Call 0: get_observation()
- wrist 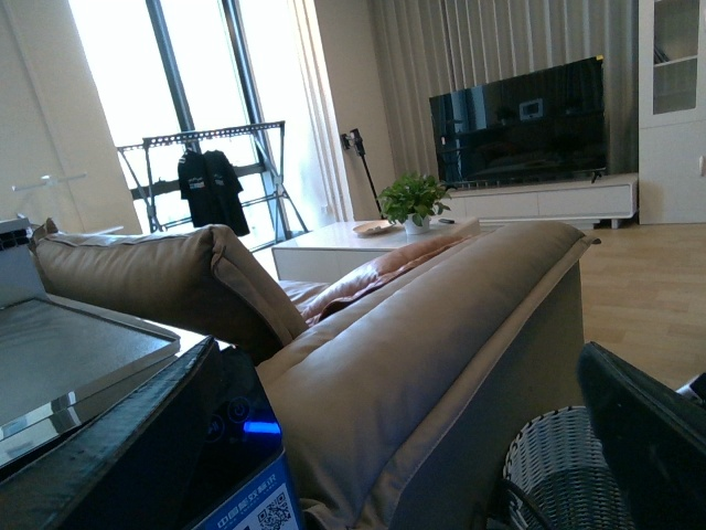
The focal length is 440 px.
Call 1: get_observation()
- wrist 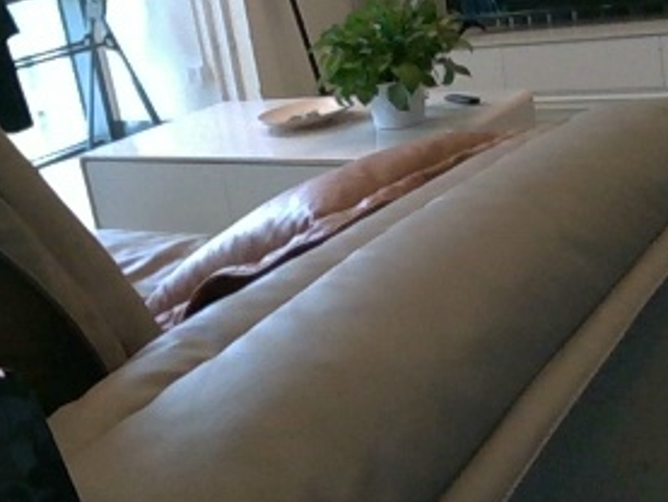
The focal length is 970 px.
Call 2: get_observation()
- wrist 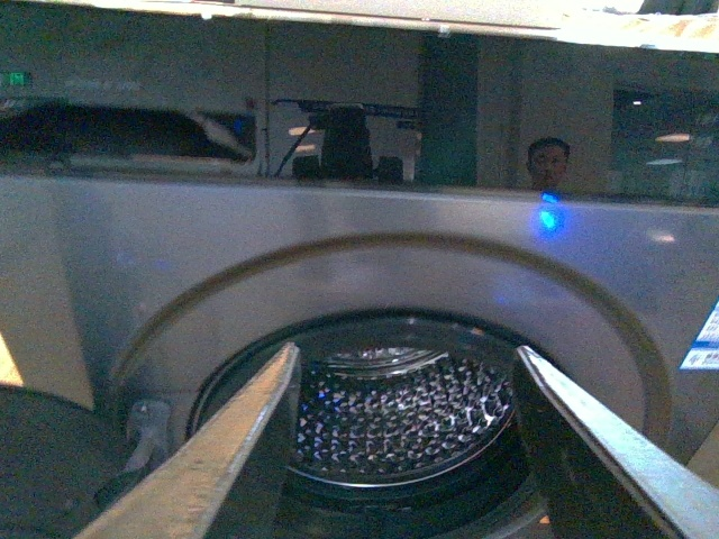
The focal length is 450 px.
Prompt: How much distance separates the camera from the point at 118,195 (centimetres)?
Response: Approx. 25.3 cm

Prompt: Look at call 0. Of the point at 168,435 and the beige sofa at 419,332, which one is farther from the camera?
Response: The beige sofa at 419,332

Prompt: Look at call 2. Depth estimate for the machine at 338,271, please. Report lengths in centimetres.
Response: Approx. 29.1 cm

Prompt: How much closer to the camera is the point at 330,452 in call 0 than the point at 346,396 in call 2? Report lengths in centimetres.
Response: 25.6 cm

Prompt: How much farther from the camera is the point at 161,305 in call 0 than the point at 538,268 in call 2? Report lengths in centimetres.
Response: 42.1 cm

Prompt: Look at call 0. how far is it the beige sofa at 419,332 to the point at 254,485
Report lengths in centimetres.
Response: Approx. 36.3 cm

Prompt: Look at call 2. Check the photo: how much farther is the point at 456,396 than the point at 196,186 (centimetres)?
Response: Approx. 41.5 cm

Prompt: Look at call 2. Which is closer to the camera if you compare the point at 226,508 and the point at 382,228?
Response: The point at 226,508

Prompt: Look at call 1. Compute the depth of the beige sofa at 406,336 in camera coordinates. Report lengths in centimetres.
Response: Approx. 66.4 cm

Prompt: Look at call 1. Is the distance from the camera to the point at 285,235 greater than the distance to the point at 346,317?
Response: Yes

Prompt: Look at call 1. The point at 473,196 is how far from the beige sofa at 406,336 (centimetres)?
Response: Approx. 25.7 cm

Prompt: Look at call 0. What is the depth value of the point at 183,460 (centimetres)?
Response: Approx. 8.3 cm

